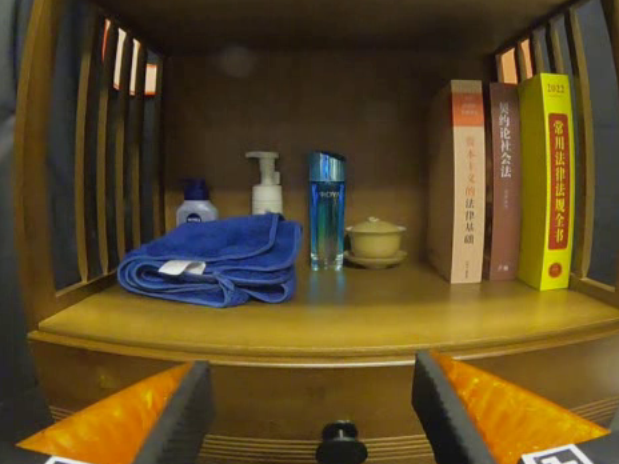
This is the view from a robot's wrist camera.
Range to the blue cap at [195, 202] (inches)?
25.3
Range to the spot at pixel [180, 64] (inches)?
25.6
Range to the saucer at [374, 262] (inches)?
23.9
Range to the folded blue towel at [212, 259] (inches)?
17.7
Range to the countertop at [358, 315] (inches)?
16.2
